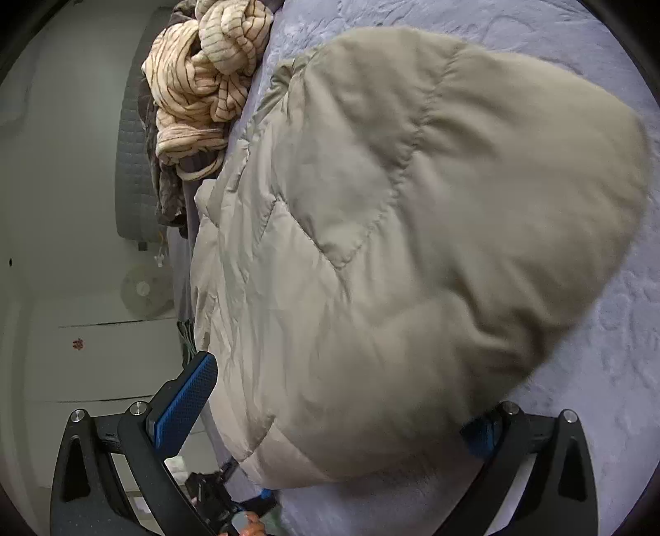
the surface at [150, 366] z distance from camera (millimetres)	1534
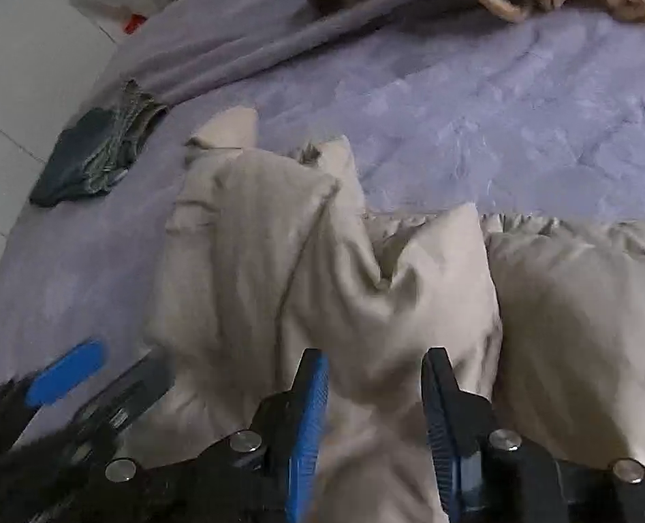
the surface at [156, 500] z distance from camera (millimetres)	68
